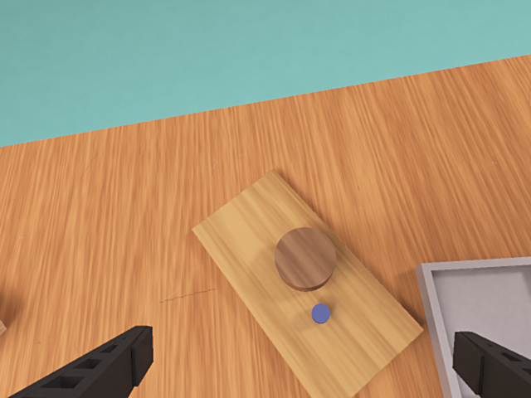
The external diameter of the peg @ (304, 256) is 38 mm.
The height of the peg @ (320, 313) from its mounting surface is 11 mm.
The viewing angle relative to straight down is 25 deg.
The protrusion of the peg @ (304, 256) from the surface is 17 mm.
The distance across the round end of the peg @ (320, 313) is 11 mm.
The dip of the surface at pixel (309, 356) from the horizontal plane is 0 deg.
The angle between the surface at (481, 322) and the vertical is 90 deg.
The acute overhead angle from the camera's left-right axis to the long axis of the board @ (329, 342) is 52 deg.
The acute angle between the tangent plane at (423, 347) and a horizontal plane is 0 deg.
